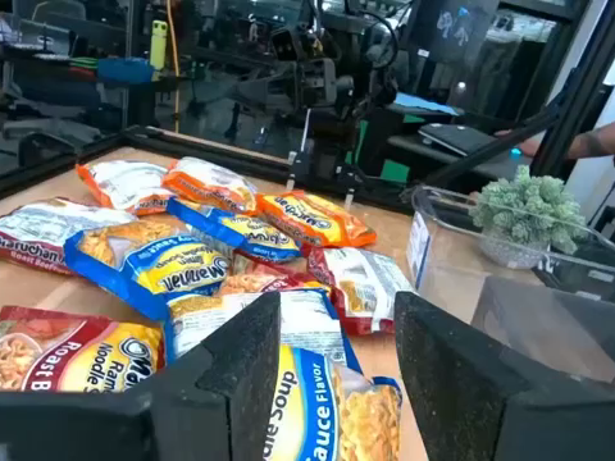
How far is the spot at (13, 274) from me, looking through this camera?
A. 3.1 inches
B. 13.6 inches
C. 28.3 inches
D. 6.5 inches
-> B. 13.6 inches
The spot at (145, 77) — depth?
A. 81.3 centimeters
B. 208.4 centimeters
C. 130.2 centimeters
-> B. 208.4 centimeters
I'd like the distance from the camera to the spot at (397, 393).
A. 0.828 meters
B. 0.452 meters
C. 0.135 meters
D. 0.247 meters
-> D. 0.247 meters
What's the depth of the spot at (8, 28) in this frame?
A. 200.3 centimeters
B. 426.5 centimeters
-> A. 200.3 centimeters
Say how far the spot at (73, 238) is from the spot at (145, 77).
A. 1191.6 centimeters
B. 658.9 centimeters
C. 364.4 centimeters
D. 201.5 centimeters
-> D. 201.5 centimeters
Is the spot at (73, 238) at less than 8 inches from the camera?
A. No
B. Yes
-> A. No
